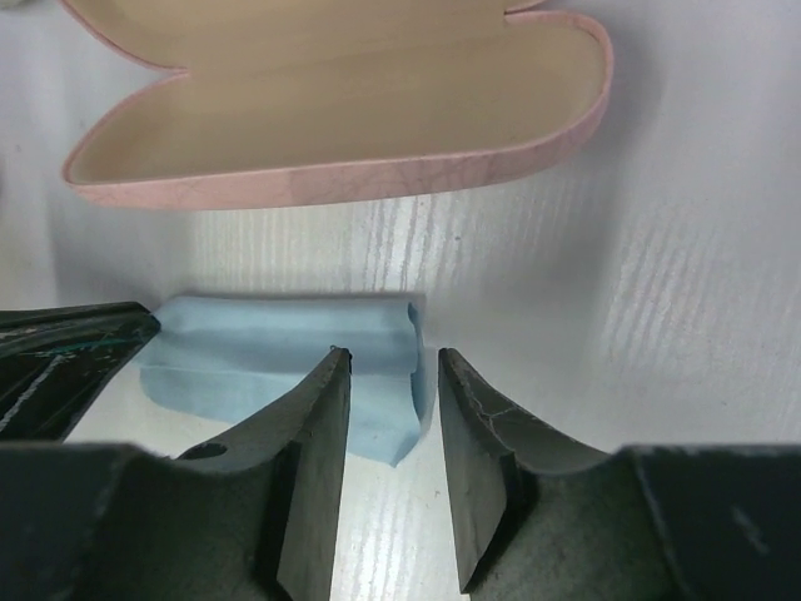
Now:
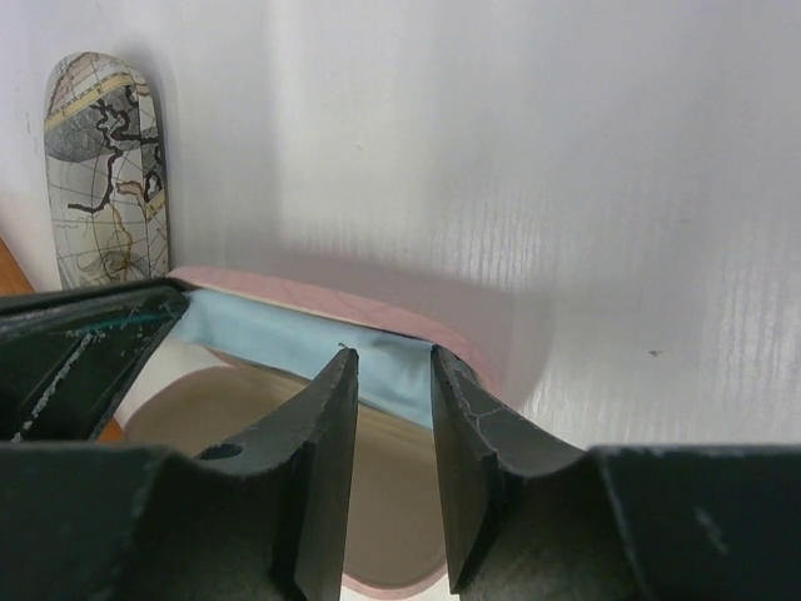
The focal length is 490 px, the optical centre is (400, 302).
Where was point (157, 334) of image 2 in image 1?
moved
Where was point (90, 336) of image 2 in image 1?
moved
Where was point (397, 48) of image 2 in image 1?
out of view
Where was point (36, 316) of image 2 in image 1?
moved
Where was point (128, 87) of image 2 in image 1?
out of view
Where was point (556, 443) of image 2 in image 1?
on the gripper
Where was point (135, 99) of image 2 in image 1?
out of view
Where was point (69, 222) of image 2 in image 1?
out of view
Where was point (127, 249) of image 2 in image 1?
out of view
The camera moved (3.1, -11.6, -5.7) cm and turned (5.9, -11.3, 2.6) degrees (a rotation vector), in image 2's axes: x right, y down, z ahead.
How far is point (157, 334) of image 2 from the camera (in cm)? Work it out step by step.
Same point in image 1: it moved, so can't triangulate
Depth ~ 20.2 cm
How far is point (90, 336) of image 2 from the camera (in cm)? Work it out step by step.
Same point in image 1: it moved, so can't triangulate
Depth ~ 18.7 cm
